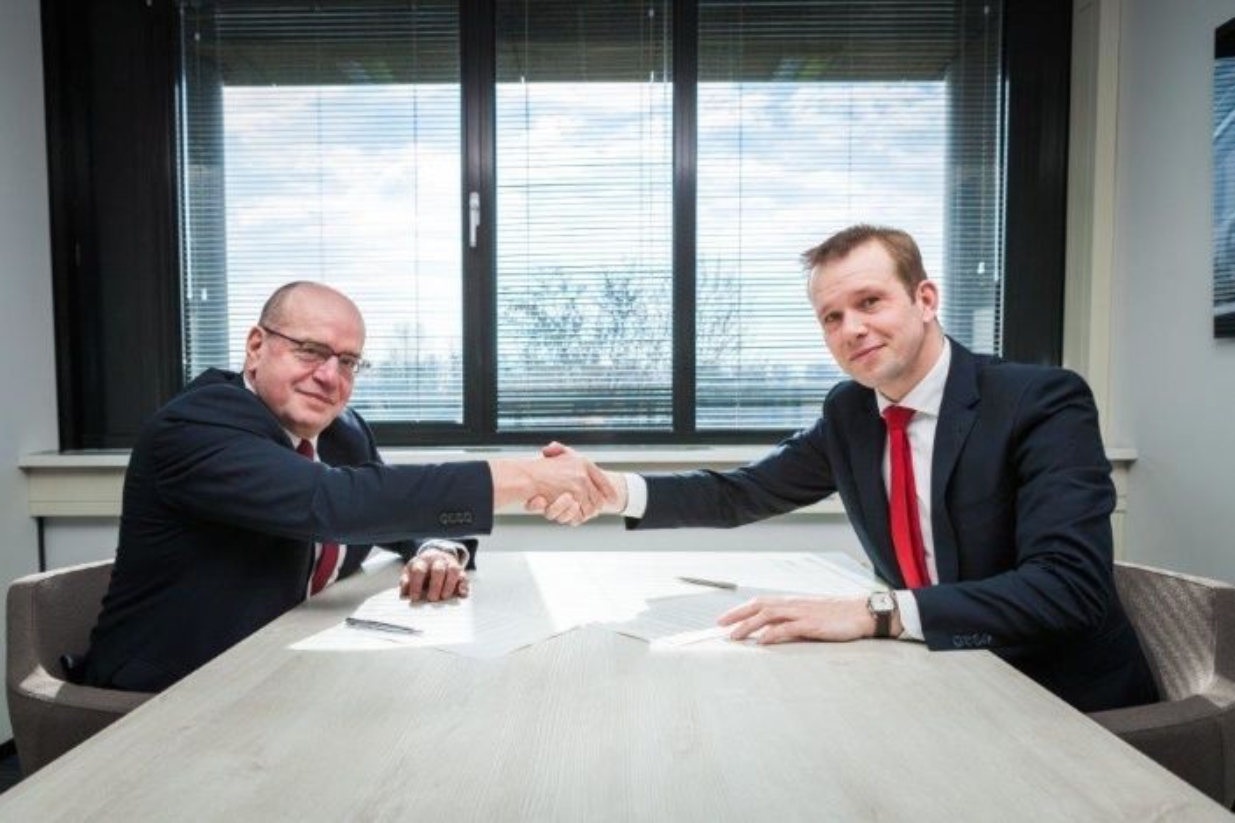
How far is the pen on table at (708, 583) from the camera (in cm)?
158.2
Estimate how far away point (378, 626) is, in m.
1.300
